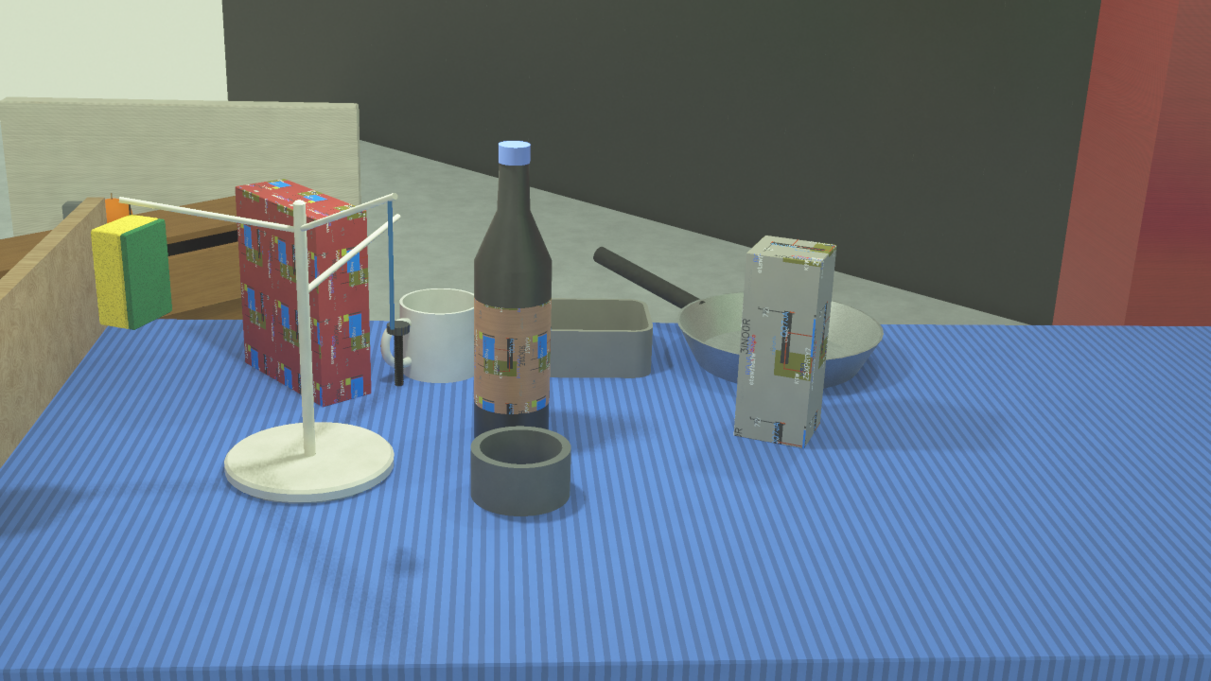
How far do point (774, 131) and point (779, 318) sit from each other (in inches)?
116.12

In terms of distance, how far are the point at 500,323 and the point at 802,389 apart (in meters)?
0.310

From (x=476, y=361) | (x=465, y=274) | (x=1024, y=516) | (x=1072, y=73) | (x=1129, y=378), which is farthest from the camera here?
(x=465, y=274)

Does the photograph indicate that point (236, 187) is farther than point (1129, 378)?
No

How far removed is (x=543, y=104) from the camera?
16.146ft

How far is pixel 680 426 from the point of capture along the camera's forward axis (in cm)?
148.2

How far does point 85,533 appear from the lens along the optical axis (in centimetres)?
122.3

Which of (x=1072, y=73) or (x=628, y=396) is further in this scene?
(x=1072, y=73)

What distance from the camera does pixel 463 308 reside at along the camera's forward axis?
1.625 meters

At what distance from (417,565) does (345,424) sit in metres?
0.275

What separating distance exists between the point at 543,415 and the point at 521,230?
19.3 cm

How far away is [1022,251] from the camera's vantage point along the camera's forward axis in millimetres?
3799

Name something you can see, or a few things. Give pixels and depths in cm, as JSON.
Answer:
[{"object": "box", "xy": [327, 301], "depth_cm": 146.3}, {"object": "bottle", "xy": [512, 306], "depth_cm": 135.7}]

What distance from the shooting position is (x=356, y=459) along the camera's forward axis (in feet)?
4.423

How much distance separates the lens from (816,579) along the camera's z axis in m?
1.191

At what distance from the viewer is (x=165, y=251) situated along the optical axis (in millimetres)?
1246

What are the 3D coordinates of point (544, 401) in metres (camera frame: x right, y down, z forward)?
(-0.061, 0.061, 1.413)

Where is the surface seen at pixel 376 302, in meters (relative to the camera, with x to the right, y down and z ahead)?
(-0.619, -0.103, 3.832)
